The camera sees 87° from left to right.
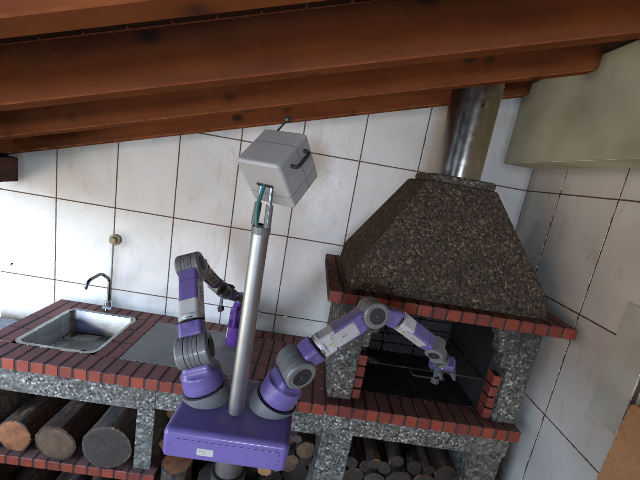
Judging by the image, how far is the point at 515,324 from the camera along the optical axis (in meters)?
1.44

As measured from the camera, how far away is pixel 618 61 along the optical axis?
4.133 ft

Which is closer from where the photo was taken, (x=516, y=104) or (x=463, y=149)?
(x=463, y=149)

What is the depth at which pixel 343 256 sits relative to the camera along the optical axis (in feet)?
6.19

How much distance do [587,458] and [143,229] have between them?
2367mm

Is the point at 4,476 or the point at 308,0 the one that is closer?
the point at 308,0

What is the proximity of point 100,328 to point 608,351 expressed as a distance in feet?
8.21

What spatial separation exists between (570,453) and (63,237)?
9.073 feet

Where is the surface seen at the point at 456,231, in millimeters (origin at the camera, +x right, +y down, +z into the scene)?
(608, -38, 1512)

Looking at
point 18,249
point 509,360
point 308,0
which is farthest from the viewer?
point 18,249

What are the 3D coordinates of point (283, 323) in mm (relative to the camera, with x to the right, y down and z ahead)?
(-228, 522, 2125)

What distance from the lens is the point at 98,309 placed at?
2032mm

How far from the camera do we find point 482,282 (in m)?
1.49

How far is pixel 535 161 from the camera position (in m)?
1.65

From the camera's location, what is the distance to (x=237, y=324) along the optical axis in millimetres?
1882

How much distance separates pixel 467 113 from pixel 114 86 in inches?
54.46

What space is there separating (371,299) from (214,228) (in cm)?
116.7

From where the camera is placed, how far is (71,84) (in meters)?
0.94

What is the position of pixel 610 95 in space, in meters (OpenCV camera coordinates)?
(1.086, -0.540, 1.270)

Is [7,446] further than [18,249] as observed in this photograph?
No

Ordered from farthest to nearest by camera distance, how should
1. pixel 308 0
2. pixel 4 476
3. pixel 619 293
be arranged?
pixel 4 476
pixel 619 293
pixel 308 0

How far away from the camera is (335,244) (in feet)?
6.65

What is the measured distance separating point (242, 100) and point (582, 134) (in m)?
1.38
